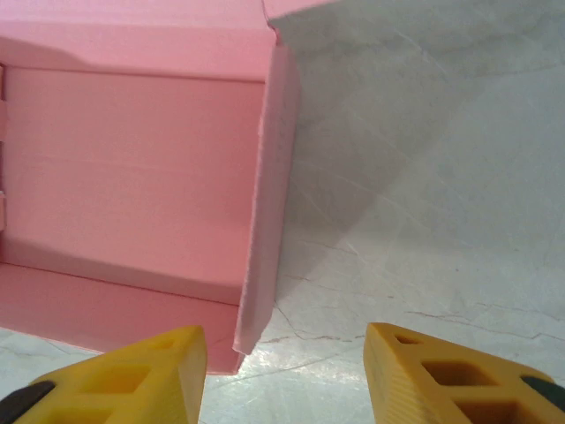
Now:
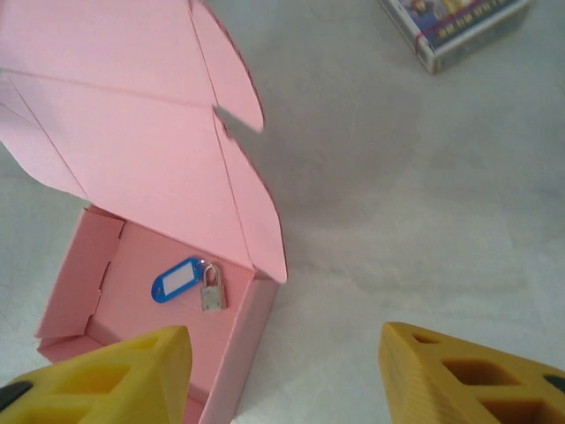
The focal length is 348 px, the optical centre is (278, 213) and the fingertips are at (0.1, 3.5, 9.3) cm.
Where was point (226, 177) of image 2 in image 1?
out of view
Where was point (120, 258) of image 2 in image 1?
[17, 132]
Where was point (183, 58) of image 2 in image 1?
out of view
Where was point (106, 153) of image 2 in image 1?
out of view
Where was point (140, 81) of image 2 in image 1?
out of view
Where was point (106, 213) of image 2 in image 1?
out of view
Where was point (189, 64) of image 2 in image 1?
out of view
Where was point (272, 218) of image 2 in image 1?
out of view
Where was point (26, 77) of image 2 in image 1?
out of view
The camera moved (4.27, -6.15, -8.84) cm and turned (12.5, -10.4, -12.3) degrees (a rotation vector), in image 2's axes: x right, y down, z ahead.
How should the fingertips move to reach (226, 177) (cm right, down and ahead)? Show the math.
Same point in image 1: out of view, so can't triangulate
Depth by eye ≈ 15.3 cm
Right of the camera = (x - centre x) * depth / focal length = (226 - 278) * 15.3 / 348 = -2.3 cm
Down from the camera = (y - centre y) * depth / focal length = (177 - 213) * 15.3 / 348 = -1.6 cm
From the fingertips = (right, down, depth) - fingertips = (-2.3, -1.6, 15.3) - (0.1, 3.5, 9.3) = (-2.4, -5.1, 6.0) cm
If I closed now, would that point be between the fingertips? no
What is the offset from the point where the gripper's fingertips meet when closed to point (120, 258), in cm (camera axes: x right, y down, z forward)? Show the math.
Same point in image 1: (17, 132)
Lens distortion: small
With the camera's turn undone = (17, 132) rotated by (-12.5, 10.4, 12.3) degrees = (124, 173)
Disparity in y = 173 - 258 = -85 px
Pixels from centre = 173 - 213 = -40 px
Depth = (focal length * move down - pixels from centre * move ahead) / disparity = (348 * (-6.15) - (-40) * (-8.84)) / (-85) = (-2140.2 - 353.6) / (-85) = -2493.8 / (-85) = 29.3 cm
Right of the camera = (x - centre x) * depth / focal length = (120 - 278) * 29.3 / 348 = -13.3 cm
Down from the camera = (y - centre y) * depth / focal length = (258 - 213) * 29.3 / 348 = 3.8 cm
From the fingertips = (right, down, depth) - fingertips = (-13.3, 3.8, 29.3) - (0.1, 3.5, 9.3) = (-13.4, 0.3, 20.0) cm
If I closed now, would that point be between the fingertips? no
